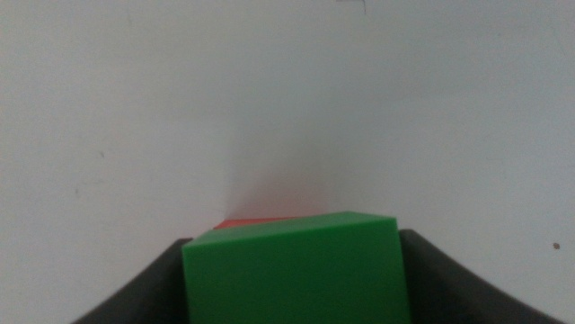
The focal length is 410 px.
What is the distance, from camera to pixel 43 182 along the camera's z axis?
0.183 metres

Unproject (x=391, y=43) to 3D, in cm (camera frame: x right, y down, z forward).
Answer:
(4.9, -5.9, 20.1)

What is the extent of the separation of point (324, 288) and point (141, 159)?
12.1cm

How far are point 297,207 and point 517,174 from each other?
4.29 inches

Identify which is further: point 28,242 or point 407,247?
point 28,242

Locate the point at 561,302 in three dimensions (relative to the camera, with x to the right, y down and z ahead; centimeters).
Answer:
(12.9, 6.7, 19.5)

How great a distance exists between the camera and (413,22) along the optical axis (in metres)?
0.203

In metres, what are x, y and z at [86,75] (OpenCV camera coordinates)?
(-0.095, -0.041, 0.189)

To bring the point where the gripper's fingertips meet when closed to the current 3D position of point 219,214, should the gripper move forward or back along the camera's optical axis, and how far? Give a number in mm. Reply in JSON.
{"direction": "forward", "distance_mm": 69}

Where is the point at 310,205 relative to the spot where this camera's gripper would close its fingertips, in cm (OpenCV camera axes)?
(0.5, -0.9, 7.2)

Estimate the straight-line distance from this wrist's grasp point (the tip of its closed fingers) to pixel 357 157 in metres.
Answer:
0.086

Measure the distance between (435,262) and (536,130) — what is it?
0.477 feet

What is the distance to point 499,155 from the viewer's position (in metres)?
0.200

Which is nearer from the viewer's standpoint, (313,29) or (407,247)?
(407,247)

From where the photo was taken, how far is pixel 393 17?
0.203 metres

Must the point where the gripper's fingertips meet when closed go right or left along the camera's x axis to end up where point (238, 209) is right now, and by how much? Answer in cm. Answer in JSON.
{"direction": "left", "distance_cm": 2.9}

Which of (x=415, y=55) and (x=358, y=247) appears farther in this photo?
(x=415, y=55)

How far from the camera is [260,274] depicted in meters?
0.098

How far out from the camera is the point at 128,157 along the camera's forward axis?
0.187 metres

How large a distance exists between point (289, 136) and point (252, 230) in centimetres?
7.9

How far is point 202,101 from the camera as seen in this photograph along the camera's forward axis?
0.630 ft

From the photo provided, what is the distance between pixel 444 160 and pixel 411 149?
17 mm

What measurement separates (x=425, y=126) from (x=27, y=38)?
192 mm

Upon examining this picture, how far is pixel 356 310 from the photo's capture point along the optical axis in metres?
0.100

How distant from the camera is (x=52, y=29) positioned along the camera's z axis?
0.625ft
